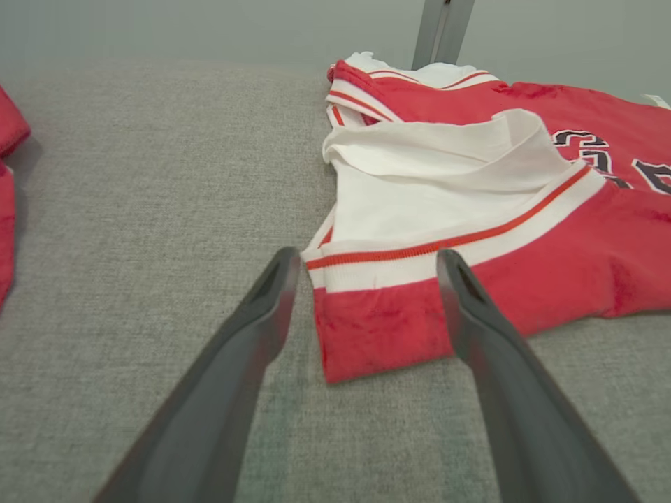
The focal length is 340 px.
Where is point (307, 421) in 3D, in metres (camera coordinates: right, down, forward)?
(-0.009, 0.056, 0.113)

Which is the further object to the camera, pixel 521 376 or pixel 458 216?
pixel 458 216

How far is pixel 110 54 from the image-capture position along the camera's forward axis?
1.883 feet

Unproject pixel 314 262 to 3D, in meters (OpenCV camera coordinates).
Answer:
(-0.008, 0.004, 0.135)

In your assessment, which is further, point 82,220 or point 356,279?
point 82,220

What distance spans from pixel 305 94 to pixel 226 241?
162 millimetres

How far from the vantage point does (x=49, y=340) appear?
12.5 centimetres

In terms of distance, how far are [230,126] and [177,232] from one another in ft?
0.31

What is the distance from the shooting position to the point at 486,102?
26.6 centimetres

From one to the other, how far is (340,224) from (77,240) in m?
0.12

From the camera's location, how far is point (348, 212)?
15.0 centimetres

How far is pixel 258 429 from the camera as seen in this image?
0.11m

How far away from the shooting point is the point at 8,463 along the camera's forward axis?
0.10 m

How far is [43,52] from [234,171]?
25.63 inches

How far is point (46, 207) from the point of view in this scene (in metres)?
0.17

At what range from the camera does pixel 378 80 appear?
0.839 feet

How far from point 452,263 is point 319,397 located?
65 millimetres

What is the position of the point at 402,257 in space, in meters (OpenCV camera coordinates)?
(0.027, 0.002, 0.135)

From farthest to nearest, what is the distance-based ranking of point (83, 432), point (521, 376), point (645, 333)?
point (645, 333), point (83, 432), point (521, 376)

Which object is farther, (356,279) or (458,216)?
(458,216)

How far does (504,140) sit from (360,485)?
163 millimetres

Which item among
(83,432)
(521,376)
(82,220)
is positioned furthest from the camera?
(82,220)

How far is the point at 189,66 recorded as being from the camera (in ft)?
0.98
